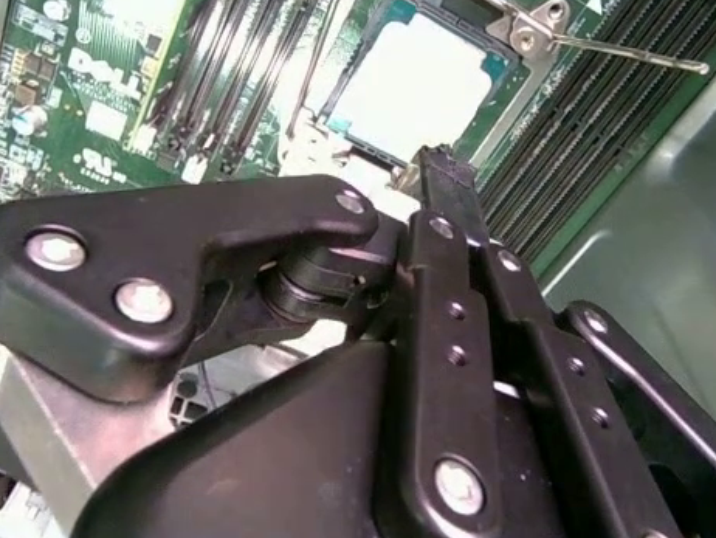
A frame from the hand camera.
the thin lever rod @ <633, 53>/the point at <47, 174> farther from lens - the point at <47, 174>
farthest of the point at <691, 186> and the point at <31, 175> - the point at <31, 175>
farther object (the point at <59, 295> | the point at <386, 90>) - the point at <386, 90>
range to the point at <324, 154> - 229 millimeters
